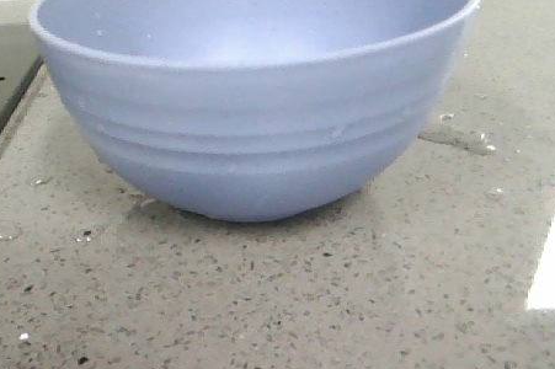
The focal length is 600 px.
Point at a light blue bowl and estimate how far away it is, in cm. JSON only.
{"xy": [247, 100], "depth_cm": 15.7}
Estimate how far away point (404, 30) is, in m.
0.234
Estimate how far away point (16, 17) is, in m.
0.467
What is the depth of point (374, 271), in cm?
20.0
